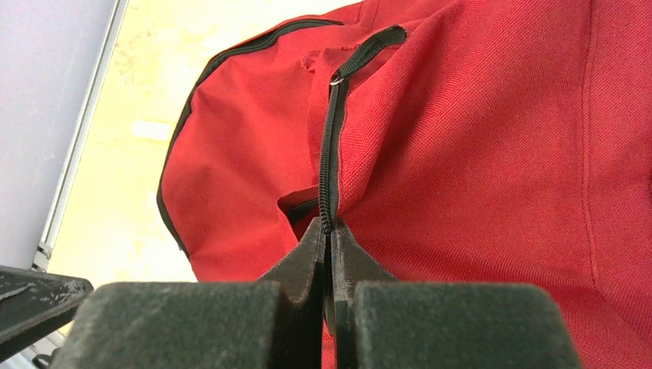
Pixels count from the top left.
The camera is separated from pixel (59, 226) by 21.1in.
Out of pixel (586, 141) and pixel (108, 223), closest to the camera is pixel (586, 141).
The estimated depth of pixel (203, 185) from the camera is 11.8in.
